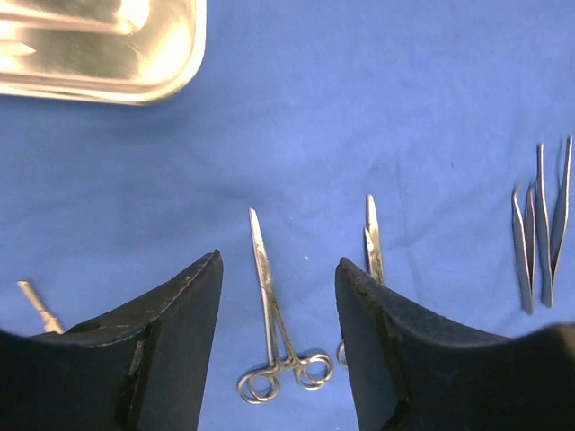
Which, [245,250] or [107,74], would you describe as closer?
[107,74]

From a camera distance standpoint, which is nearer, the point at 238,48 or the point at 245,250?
the point at 238,48

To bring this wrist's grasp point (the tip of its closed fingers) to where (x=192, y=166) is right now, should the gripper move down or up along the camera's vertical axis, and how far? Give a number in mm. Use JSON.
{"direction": "up", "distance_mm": 48}

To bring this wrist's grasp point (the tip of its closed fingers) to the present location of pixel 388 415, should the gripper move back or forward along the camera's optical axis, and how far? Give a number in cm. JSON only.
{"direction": "back", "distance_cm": 7.4}

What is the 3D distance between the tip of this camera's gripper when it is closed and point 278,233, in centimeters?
7.6

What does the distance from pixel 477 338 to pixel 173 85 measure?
0.178 m

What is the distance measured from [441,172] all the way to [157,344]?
0.683ft

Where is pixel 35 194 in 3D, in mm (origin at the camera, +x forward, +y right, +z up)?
(193, -136, 13)

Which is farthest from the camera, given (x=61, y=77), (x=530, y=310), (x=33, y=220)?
(x=530, y=310)

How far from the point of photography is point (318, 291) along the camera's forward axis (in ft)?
0.805

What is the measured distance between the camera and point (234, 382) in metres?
0.262

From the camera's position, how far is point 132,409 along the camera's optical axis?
0.067 meters

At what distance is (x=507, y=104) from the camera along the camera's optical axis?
218 mm

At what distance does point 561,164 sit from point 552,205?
0.097 feet

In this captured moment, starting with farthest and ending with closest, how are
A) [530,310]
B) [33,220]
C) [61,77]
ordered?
[530,310] > [33,220] > [61,77]

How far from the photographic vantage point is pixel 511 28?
0.202m

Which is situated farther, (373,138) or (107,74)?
(373,138)

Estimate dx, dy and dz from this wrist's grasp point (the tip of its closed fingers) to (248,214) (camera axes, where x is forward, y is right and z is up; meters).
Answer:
(0.068, -0.018, 0.021)

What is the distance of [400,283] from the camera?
0.253 meters

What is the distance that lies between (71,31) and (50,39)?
1.1 centimetres

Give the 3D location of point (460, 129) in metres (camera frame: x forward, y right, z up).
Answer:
(0.219, 0.113, 0.055)

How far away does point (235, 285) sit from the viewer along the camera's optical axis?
0.233 metres

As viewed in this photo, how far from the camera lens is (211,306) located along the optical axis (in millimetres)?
131

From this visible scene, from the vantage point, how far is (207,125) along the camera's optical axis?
19.5 cm

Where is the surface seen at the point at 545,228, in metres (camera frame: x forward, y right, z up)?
(0.254, 0.194, -0.008)

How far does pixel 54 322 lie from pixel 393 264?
225 mm

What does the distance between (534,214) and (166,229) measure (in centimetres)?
25.3
